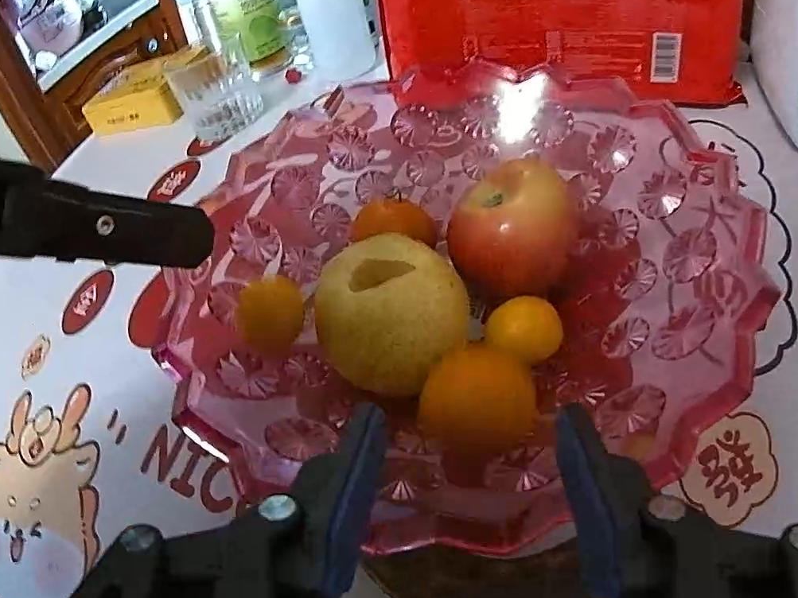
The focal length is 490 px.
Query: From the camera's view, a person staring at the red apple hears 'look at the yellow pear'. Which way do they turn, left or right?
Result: left
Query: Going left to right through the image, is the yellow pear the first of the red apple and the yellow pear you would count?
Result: yes
